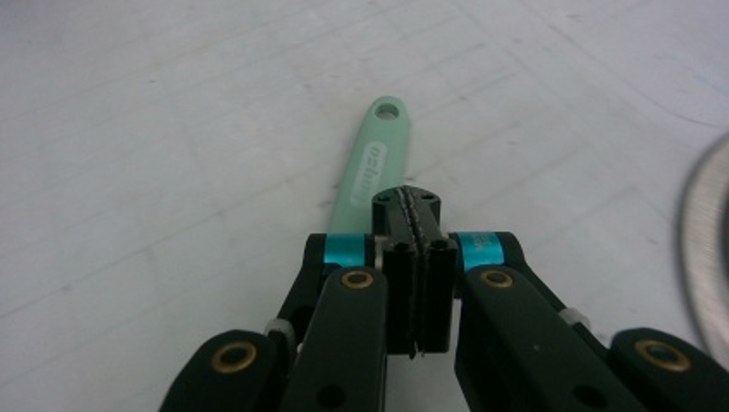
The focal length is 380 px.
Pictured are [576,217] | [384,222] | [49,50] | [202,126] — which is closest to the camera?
[384,222]

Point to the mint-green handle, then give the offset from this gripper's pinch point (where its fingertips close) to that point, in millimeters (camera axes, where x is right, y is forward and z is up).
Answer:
(370, 169), offset (-7, -8, 17)

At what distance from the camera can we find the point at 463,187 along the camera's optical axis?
0.389 ft

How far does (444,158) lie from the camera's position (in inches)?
4.88

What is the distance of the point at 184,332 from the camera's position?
101mm

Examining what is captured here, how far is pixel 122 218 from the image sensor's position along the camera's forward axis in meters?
0.119

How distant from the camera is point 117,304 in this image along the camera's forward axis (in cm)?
10.6

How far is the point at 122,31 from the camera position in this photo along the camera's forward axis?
162 mm

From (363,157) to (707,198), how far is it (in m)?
0.106

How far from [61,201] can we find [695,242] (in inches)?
7.74

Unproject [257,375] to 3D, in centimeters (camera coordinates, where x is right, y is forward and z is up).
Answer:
(-1.5, 5.1, -2.3)

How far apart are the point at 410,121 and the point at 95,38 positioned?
14.2 centimetres

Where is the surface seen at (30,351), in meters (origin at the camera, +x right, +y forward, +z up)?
(-0.090, 0.101, -0.040)

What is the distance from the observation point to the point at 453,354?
0.298 ft

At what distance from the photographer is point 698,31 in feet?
0.482

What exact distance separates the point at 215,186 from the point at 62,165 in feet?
0.188

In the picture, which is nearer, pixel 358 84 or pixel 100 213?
pixel 100 213

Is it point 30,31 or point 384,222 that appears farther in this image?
point 30,31
